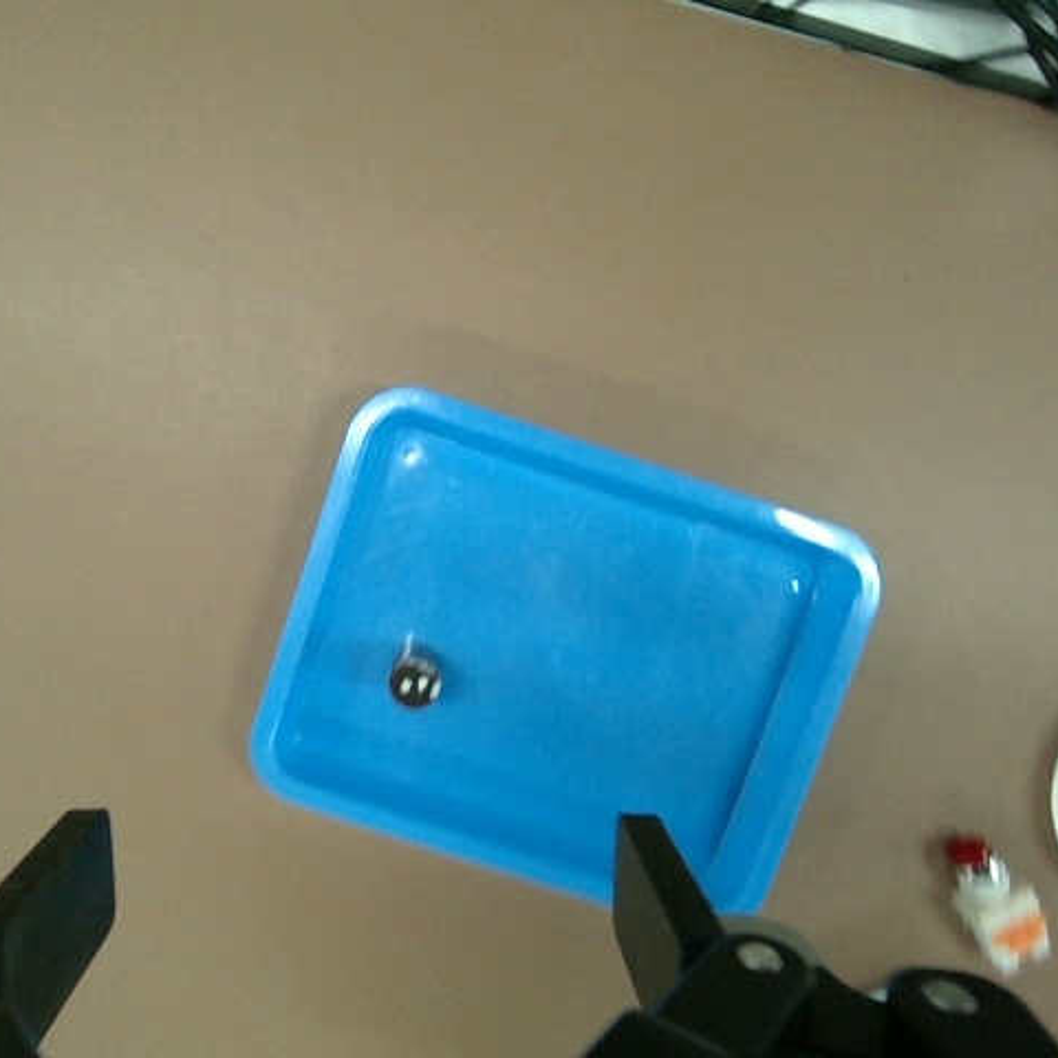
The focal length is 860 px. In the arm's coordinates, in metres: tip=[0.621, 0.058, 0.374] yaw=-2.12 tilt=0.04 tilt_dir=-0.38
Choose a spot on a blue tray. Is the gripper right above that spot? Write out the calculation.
Blue tray: at (631, 640)
Going straight down, the gripper lands at: (405, 606)
Gap right in the image ≈ 0.142 m
Gap up in the image ≈ -0.025 m
Image right, in the arm's axes = (cos(yaw), sin(yaw)) = (cos(-2.12), sin(-2.12)) = (-0.522, -0.853)
Image up, in the arm's axes = (-sin(yaw), cos(yaw)) = (0.853, -0.522)
Move = gap right × image right + gap up × image up = 0.142 × (-0.522, -0.853) + (-0.025) × (0.853, -0.522) = (-0.095, -0.108) m
New position = tip + move = (0.621, 0.058) + (-0.095, -0.108) = (0.526, -0.050) m
Distance to move = √((-0.095)² + (-0.108)²) = 0.144 m
Lined up (within 0.02 m)? 0.144 ≥ 0.02, so no
